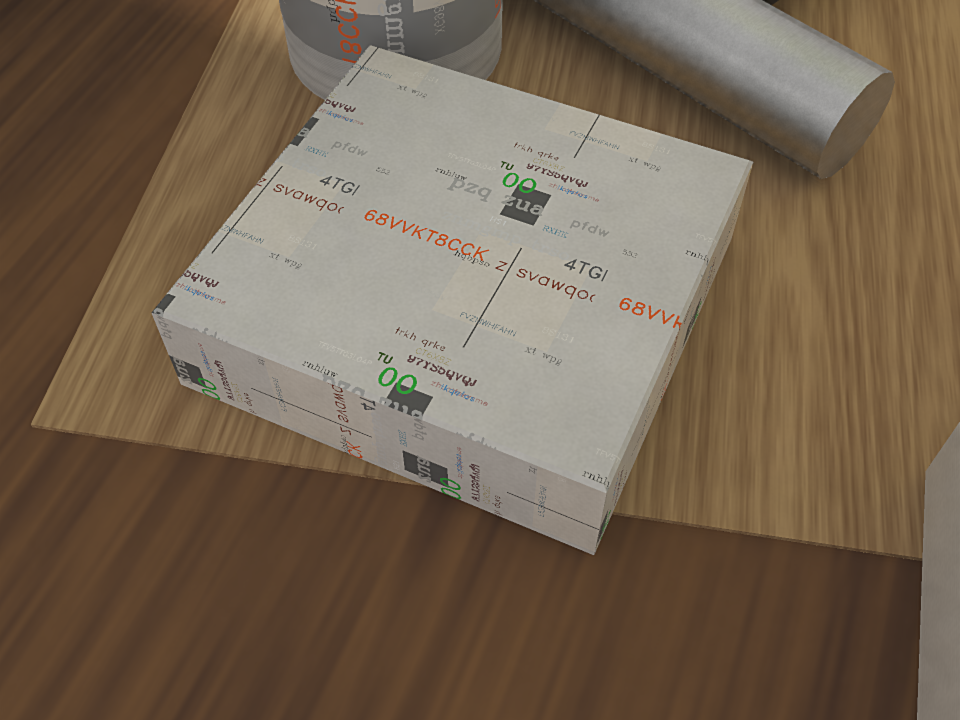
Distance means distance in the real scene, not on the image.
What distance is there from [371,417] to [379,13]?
100mm

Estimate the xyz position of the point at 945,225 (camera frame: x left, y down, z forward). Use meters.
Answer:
(-0.105, -0.030, 0.237)

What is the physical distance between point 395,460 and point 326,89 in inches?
4.24

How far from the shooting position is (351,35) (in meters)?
0.240

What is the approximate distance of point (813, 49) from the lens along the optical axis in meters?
0.232

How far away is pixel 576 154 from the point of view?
0.215 meters

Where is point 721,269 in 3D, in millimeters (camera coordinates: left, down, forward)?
(-53, -20, 230)

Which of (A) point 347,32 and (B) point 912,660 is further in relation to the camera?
(A) point 347,32

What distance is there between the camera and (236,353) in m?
0.190

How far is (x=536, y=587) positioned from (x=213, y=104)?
148 millimetres

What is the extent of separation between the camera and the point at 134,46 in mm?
276

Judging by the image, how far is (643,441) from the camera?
20.3 centimetres

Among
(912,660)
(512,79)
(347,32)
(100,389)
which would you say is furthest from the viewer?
(512,79)

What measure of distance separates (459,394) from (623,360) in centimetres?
3.0

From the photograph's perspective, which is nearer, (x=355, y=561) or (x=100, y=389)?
(x=355, y=561)

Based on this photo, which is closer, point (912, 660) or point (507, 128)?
point (912, 660)

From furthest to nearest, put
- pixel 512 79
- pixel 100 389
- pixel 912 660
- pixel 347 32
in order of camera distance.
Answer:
pixel 512 79
pixel 347 32
pixel 100 389
pixel 912 660

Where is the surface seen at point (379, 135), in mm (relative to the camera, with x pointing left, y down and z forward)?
(21, -46, 218)

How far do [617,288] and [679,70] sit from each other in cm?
8.0

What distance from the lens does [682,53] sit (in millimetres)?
246

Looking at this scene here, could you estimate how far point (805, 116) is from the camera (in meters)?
0.230

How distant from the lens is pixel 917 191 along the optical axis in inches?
9.58
